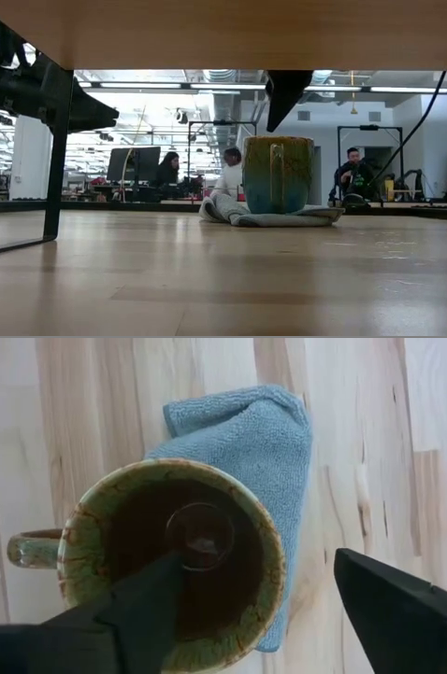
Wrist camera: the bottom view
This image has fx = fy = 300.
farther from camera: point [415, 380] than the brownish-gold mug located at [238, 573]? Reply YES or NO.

YES.

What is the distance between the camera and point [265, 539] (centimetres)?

14 cm.

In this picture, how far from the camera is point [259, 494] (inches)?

9 in.

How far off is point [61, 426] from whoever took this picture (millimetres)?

245 mm.

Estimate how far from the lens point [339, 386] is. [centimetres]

26 cm.

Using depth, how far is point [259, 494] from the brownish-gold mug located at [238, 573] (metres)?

0.06 m.

